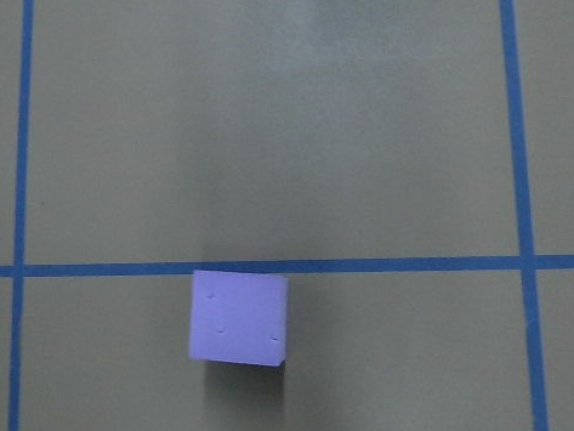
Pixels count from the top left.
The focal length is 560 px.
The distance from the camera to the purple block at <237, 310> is 15.0 inches.
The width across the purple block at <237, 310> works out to 2.5 inches.
